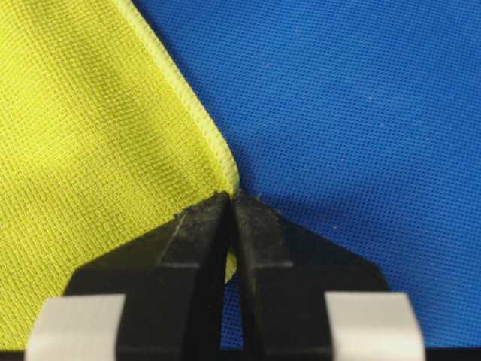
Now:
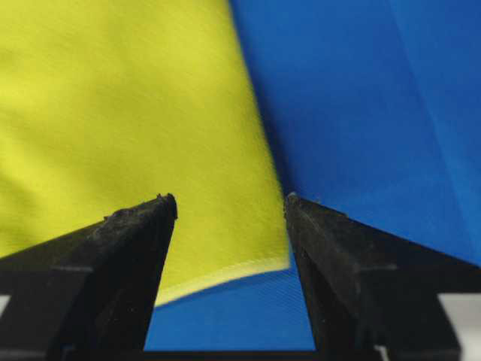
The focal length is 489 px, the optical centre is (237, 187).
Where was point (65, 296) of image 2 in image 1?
on the gripper
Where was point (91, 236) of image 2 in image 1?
on the gripper
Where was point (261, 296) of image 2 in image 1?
out of view
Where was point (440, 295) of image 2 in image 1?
on the gripper
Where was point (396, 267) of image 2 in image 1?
on the gripper
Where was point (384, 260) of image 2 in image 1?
on the gripper
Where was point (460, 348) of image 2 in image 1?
on the gripper
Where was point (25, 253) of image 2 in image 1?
on the gripper
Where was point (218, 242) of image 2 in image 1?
out of view
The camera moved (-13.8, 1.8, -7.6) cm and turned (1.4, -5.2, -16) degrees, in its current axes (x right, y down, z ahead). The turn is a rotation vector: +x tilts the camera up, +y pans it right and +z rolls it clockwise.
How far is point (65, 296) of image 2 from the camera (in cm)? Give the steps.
In image 1: it moves with the camera, so can't triangulate
Estimated depth: about 7.8 cm
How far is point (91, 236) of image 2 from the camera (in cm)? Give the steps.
In image 1: it moves with the camera, so can't triangulate
Estimated depth: about 10.4 cm
